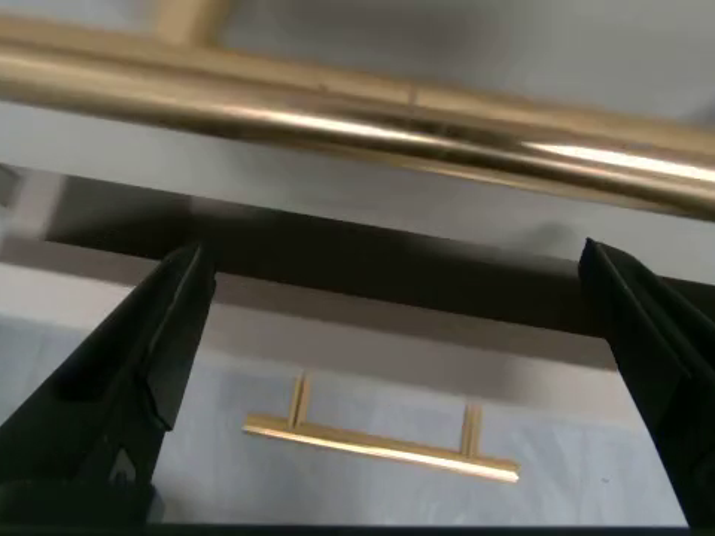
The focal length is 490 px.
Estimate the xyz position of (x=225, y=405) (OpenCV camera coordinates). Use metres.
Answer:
(-0.183, 0.193, 0.678)

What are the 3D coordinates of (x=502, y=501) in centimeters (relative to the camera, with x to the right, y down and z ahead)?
(19.0, 30.4, 62.4)

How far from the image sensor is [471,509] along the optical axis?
0.62 metres

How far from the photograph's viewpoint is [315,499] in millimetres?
638

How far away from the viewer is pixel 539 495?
2.045 ft

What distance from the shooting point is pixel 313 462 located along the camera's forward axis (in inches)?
25.63

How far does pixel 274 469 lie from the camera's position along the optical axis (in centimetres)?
65.0

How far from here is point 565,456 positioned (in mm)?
635

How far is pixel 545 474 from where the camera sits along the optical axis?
630mm

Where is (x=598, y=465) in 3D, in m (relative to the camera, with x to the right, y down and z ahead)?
(0.319, 0.261, 0.631)

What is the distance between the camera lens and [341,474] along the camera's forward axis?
0.64m

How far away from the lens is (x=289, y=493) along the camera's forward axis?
64.1 centimetres
